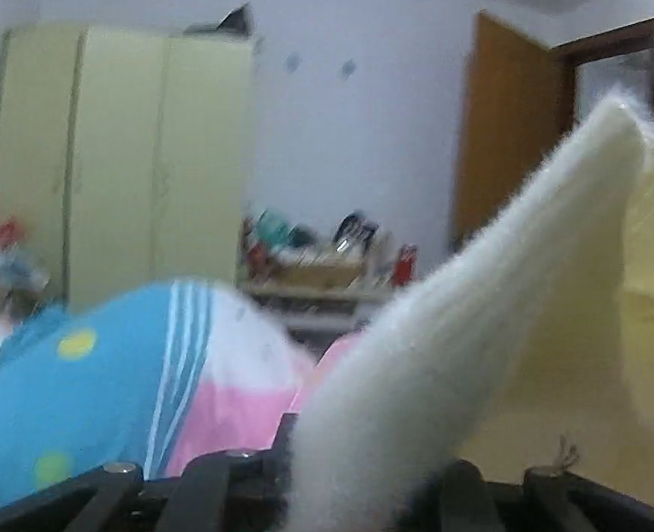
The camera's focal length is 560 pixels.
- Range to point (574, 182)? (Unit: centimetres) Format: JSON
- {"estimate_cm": 9}
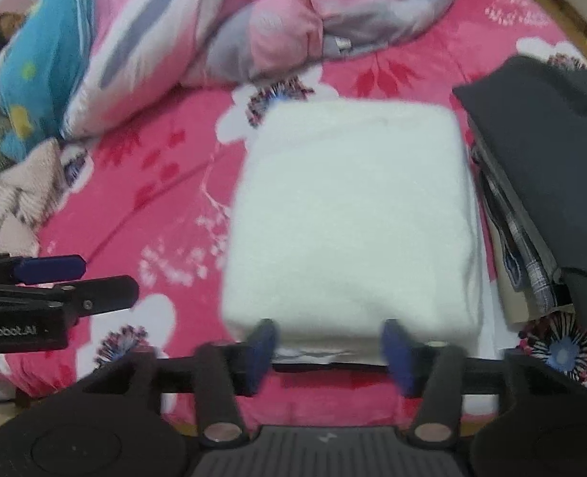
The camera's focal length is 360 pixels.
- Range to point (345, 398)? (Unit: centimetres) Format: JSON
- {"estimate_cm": 40}
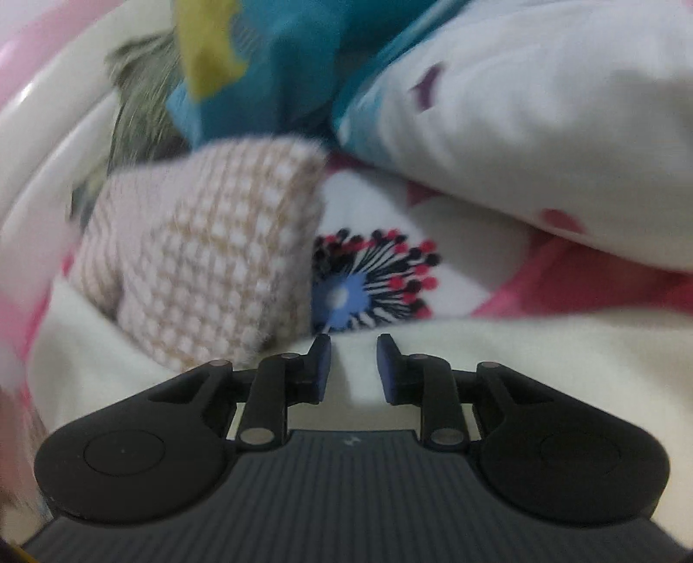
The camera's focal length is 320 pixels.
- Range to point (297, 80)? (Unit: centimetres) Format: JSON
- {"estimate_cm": 20}
